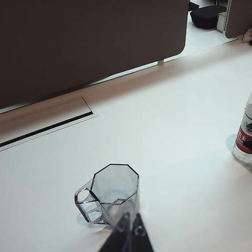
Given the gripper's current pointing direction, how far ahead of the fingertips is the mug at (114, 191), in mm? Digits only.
284
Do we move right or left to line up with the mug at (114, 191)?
left
